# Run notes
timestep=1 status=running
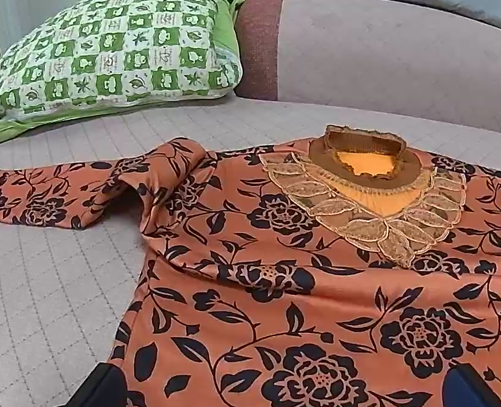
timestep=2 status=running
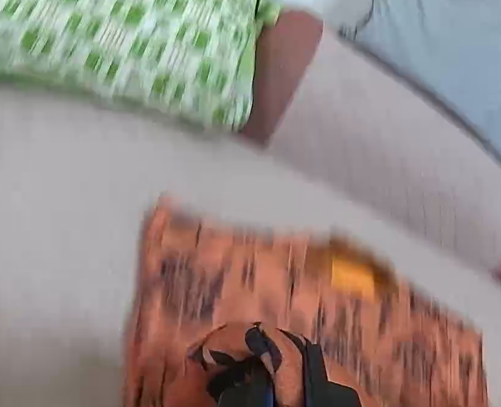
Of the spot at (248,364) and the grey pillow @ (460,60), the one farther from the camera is the grey pillow @ (460,60).
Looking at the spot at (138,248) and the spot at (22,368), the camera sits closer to the spot at (22,368).
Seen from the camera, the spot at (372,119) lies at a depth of 63 centimetres.
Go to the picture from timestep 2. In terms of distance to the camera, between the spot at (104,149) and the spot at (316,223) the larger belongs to the spot at (316,223).
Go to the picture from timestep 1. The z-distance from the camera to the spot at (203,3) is 63 centimetres.
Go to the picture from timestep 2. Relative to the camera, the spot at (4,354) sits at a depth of 21 centimetres.
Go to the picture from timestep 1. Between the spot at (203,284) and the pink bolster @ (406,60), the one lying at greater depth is the pink bolster @ (406,60).
